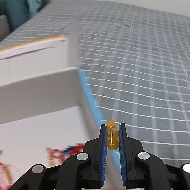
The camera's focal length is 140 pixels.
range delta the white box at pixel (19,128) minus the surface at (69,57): -175 millimeters.
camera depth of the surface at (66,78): 289 millimeters.
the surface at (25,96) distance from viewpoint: 287 millimeters.
